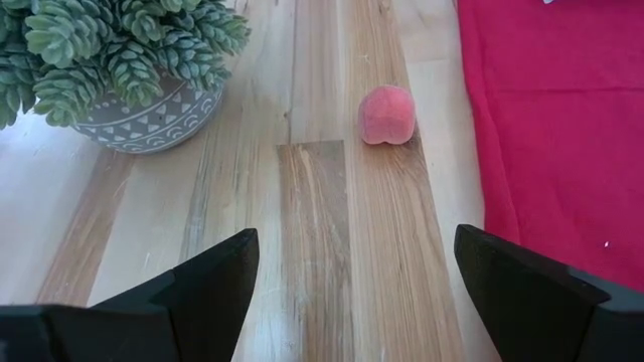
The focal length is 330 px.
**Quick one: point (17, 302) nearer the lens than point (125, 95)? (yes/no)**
No.

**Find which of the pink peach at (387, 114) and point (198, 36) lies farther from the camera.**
That would be the pink peach at (387, 114).

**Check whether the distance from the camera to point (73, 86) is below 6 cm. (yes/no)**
No.

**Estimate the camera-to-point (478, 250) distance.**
Somewhere near 9.2 cm.

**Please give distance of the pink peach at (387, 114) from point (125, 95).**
Best guess: 12.0 cm.

